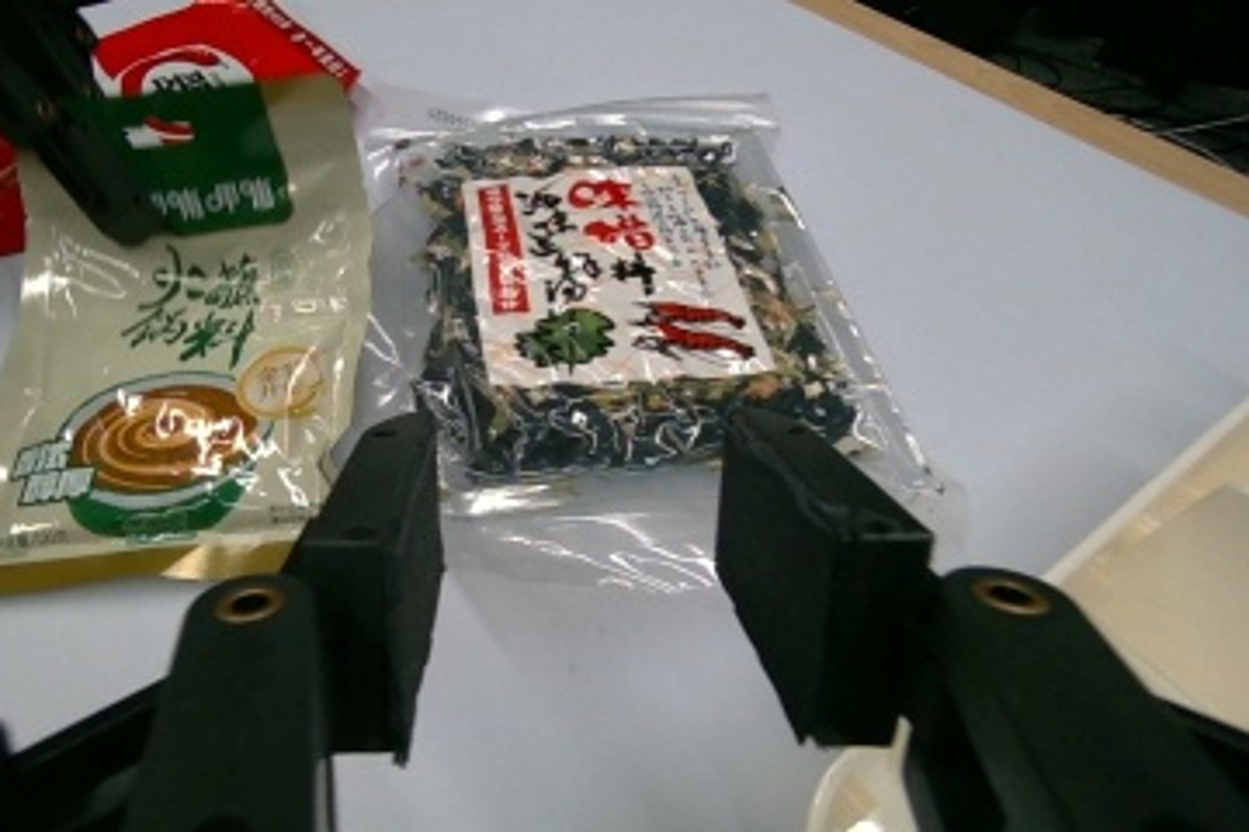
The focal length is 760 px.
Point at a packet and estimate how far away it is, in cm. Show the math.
Position in the image: (178, 383)
Opposite edges: (127, 572), (227, 87)
Span in the image = sqrt((227 - 127)^2 + (572 - 87)^2) = 495 px
Real span: about 16.2 cm
Distance from the camera = focal length * real span / span in the image = 760 * 16.2 / 495 = 24.9 cm
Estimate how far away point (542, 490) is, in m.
0.231
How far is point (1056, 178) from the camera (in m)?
0.348
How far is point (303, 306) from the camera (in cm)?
27.2
